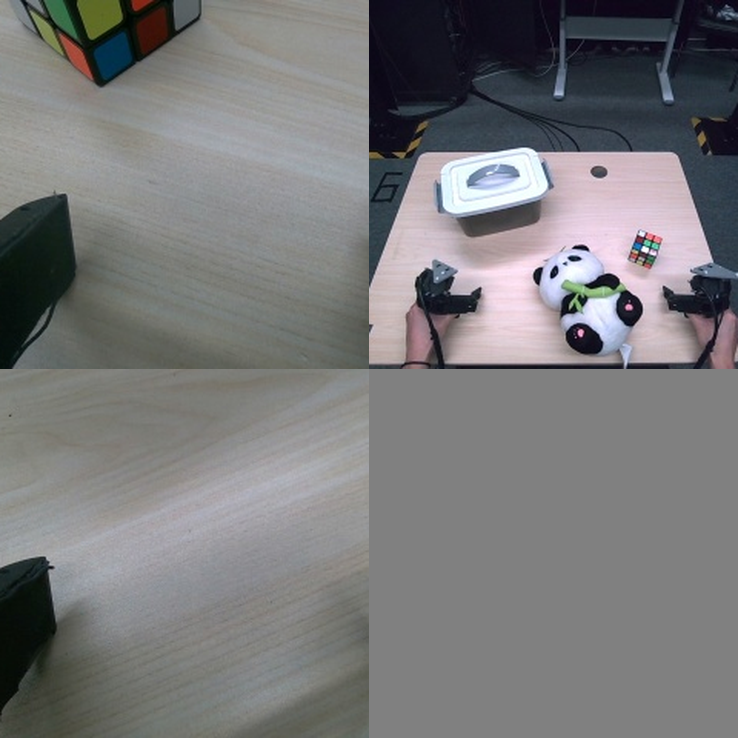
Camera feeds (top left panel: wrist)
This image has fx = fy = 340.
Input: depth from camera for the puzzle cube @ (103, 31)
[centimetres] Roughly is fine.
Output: 11 cm
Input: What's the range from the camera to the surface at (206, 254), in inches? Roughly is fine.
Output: 4 in
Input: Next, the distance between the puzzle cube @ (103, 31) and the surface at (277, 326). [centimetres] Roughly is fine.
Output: 11 cm
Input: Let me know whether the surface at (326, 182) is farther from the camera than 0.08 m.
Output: yes
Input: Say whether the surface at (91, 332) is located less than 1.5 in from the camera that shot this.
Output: no
